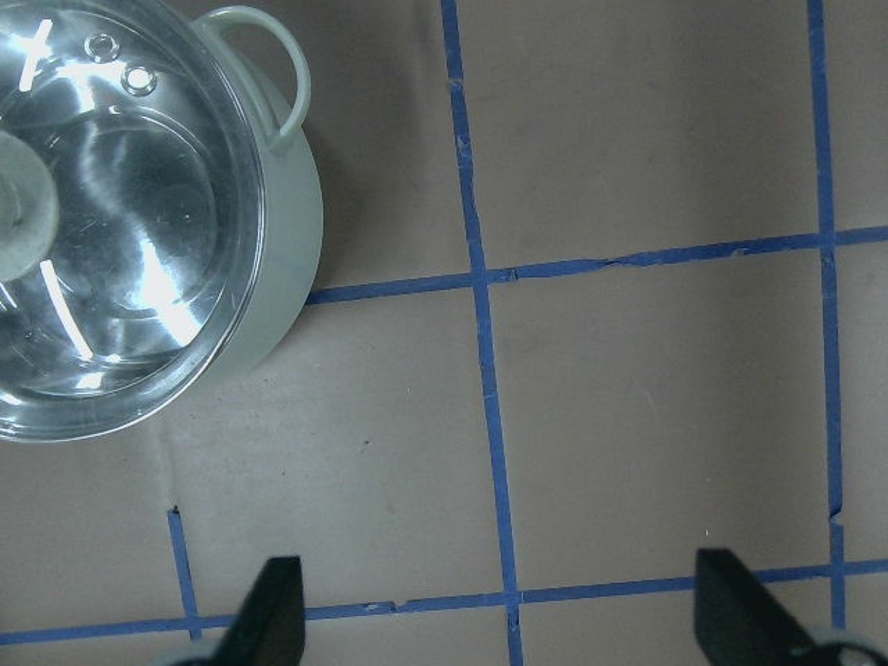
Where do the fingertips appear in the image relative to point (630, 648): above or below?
Above.
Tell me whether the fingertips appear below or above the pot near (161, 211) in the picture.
Below.
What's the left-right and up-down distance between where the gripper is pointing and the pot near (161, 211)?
Left: 0.192 m and up: 0.106 m.
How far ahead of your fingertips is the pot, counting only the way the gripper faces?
0.258 m.
